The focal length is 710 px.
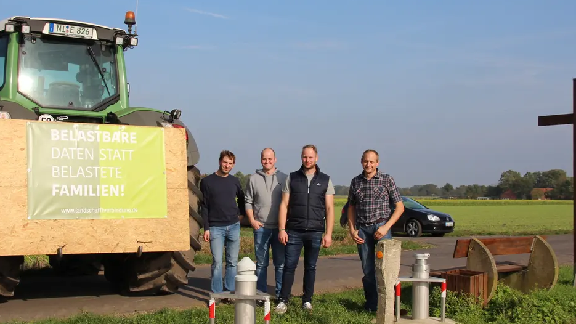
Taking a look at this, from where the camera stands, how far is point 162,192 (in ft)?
26.7

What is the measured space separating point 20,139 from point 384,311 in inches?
164

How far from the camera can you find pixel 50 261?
447 inches

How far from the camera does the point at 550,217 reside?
44422 millimetres

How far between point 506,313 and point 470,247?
1239mm

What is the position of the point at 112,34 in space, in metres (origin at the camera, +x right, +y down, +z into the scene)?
(-2.29, -1.67, 9.19)

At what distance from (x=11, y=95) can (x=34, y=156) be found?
4.24ft

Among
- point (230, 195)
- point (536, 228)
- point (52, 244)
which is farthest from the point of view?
point (536, 228)

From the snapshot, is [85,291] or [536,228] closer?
[85,291]

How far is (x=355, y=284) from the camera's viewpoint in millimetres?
10871

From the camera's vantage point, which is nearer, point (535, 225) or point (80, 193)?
point (80, 193)

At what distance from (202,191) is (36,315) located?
2506 millimetres

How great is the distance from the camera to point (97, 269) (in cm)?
1112

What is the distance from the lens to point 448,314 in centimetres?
799

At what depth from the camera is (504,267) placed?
9.53 metres

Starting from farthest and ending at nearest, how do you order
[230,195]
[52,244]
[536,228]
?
1. [536,228]
2. [230,195]
3. [52,244]

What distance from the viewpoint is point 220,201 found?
8.80m

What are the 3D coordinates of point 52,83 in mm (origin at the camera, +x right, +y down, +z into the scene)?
(-2904, -969, 8679)

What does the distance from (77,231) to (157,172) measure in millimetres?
1124

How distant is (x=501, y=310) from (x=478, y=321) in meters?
0.68

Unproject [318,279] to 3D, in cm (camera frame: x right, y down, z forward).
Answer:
(48, 185, 1120)

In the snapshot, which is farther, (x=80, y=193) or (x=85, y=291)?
(x=85, y=291)

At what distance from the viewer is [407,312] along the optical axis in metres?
8.17
